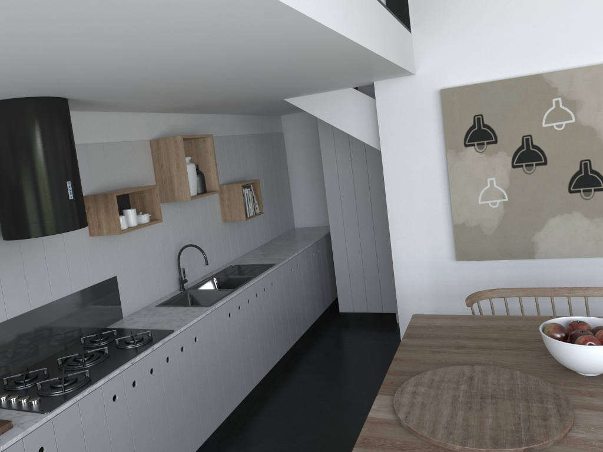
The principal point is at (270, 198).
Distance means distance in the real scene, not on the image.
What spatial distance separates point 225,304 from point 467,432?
86.6 inches

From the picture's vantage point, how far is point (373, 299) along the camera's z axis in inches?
209

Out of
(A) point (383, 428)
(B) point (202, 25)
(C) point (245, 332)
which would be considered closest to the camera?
(B) point (202, 25)

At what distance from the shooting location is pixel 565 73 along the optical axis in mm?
3290

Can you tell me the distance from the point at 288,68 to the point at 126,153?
156 cm

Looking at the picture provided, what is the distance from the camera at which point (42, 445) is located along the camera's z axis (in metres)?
2.19

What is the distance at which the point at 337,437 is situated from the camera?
3361 millimetres

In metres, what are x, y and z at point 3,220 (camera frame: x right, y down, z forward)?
(-1.33, 0.11, 2.57)

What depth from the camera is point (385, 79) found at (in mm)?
3749

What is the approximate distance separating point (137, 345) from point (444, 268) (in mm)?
2229

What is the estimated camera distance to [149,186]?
3500mm

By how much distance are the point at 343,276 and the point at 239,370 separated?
195 centimetres

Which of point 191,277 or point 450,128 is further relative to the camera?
point 191,277

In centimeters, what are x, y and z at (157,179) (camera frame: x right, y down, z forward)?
(-87, -14, 396)

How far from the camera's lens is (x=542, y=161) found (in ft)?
11.2

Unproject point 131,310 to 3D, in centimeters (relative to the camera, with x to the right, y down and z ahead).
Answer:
(-97, 78, 361)

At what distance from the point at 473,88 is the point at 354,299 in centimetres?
265

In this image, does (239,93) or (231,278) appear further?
(231,278)

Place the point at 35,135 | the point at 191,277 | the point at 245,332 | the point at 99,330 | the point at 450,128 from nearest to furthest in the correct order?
the point at 35,135 < the point at 99,330 < the point at 450,128 < the point at 245,332 < the point at 191,277

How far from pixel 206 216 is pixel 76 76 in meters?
2.57

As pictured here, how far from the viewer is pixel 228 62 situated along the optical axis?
2.25 m

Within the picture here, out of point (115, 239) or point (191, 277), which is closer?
point (115, 239)

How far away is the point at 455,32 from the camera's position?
3.57m
